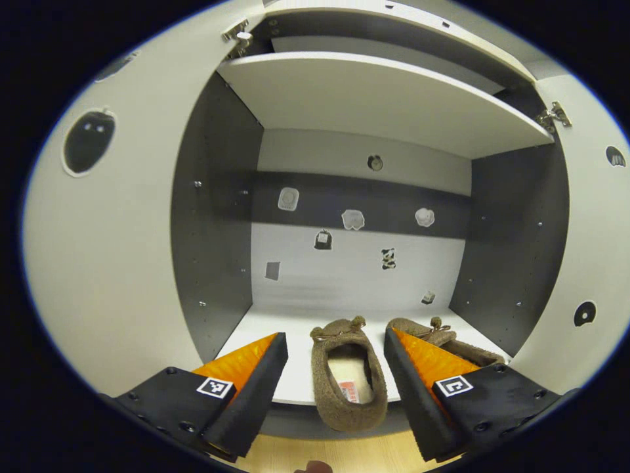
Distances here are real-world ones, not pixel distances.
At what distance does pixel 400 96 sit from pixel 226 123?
8.96 inches

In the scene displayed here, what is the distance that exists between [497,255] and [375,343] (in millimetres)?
316

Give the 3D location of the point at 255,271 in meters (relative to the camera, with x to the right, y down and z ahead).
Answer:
(-0.133, 0.087, 0.448)

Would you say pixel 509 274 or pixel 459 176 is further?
pixel 459 176

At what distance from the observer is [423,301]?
0.446 m

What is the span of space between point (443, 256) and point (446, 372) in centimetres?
42.7

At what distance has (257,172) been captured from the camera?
1.269 feet

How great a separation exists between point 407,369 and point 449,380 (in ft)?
0.095

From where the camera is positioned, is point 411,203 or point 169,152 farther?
point 411,203

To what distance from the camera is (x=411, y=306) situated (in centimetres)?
45.0

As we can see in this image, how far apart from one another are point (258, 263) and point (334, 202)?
8.58 inches

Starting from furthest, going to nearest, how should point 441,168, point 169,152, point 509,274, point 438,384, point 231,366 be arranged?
point 441,168 → point 509,274 → point 169,152 → point 231,366 → point 438,384

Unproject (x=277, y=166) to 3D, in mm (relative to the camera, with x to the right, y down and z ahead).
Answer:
(-75, -153, 382)

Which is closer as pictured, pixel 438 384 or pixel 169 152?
pixel 438 384

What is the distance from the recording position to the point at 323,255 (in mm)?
433

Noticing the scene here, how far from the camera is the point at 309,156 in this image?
374mm

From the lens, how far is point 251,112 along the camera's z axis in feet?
0.939

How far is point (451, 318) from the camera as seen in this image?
0.382m

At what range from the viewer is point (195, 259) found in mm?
213

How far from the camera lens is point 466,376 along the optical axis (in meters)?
0.055

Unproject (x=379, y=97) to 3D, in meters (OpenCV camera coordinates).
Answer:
(0.079, -0.211, 0.211)

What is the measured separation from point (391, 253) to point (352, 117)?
31.7cm

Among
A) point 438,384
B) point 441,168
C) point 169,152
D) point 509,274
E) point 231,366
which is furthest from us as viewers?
point 441,168
